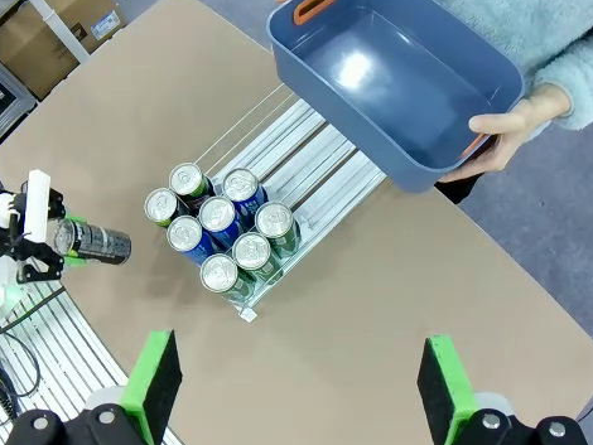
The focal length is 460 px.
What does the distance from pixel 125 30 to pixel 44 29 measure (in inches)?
43.58

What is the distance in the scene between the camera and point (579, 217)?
1.619 m

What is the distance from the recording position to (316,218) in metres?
0.747

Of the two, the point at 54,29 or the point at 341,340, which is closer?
the point at 341,340

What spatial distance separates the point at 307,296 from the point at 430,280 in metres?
0.201

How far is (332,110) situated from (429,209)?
0.911 feet

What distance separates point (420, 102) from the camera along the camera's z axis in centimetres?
58.1

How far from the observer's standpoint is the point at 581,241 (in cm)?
159.3

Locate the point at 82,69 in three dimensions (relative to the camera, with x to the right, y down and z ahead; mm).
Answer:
(-479, -342, 902)

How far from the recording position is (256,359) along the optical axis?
699 mm

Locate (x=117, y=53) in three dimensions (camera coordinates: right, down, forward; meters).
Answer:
(-0.393, -0.373, 0.903)

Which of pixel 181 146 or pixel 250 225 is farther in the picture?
pixel 181 146

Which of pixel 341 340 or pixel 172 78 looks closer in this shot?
pixel 341 340

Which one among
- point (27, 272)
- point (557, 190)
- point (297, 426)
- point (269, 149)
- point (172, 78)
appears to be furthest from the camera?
point (557, 190)

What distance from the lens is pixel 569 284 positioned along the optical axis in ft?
5.099

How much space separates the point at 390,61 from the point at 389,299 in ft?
1.195

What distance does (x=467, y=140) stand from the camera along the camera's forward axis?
0.550 meters

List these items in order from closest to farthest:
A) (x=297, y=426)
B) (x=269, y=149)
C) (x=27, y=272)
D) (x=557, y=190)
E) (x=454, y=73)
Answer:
(x=27, y=272) → (x=454, y=73) → (x=297, y=426) → (x=269, y=149) → (x=557, y=190)

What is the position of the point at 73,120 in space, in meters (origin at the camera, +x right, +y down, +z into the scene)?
(-0.471, -0.216, 0.866)

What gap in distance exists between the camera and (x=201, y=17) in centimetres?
90.9

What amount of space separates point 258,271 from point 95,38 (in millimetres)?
1868

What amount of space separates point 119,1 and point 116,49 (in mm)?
1523

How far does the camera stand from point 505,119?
46.1 cm
